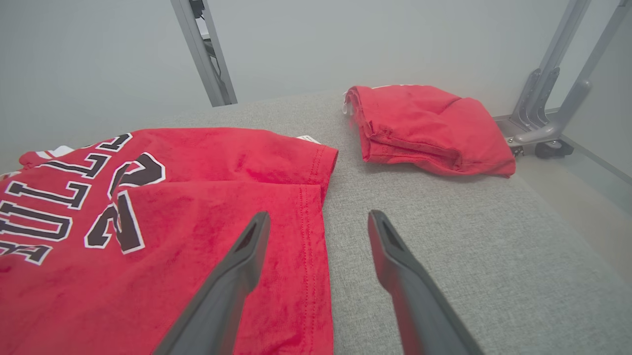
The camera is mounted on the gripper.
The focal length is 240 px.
Operator: I'd like the distance from the camera to the spot at (71, 260).
Robot: 17.1 centimetres.
Operator: What is the distance between the camera and the spot at (523, 189)?
Robot: 23.1 centimetres.
Operator: Which has more distance from the camera: the spot at (100, 91) or the spot at (238, 196)?
Robot: The spot at (100, 91).
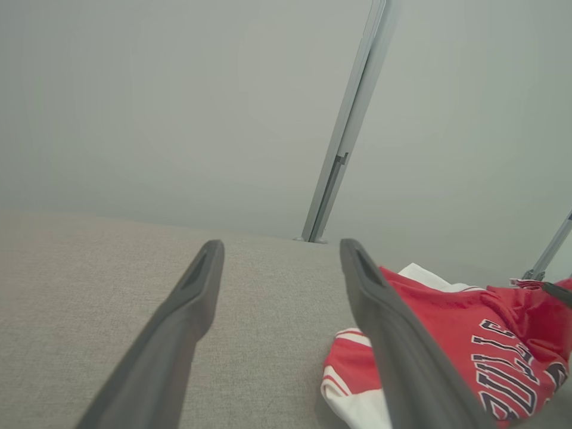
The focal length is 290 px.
Operator: I'd like the distance from the camera to the spot at (309, 30).
Robot: 66.4 centimetres.
Operator: What is the distance between the camera and the spot at (152, 79)?
Robot: 62.5 centimetres.
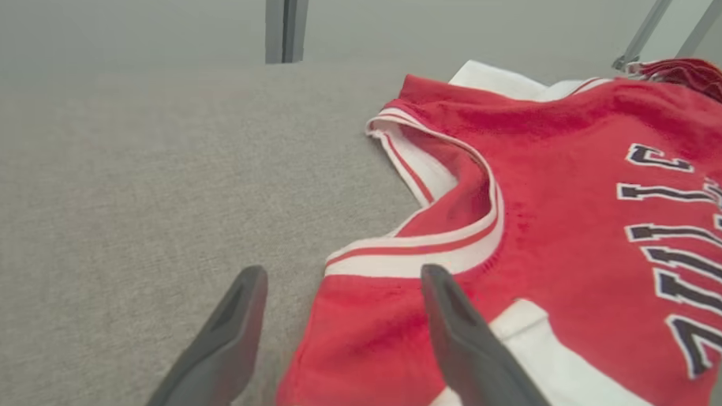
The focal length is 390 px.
Operator: I'd like the distance from the camera to the spot at (518, 392).
Robot: 6.5 centimetres.
Operator: What is the distance between the camera and the spot at (25, 183)?
Robot: 17.7 centimetres.
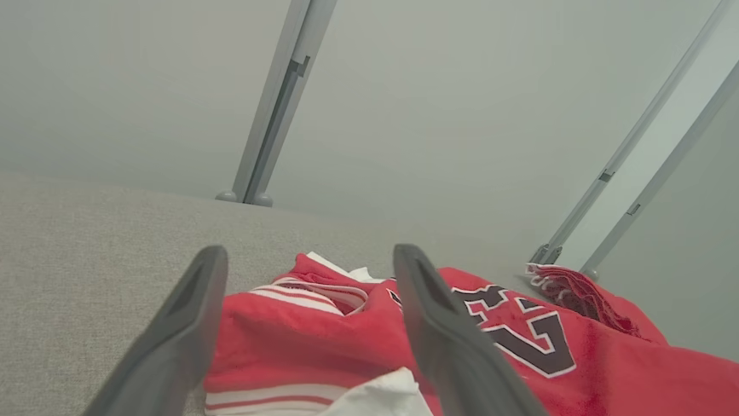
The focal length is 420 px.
Operator: I'd like the distance from the camera to the spot at (171, 371).
Robot: 6.9 centimetres.
Operator: What is the distance between the camera and the spot at (218, 274)?
Robot: 9.2 centimetres.
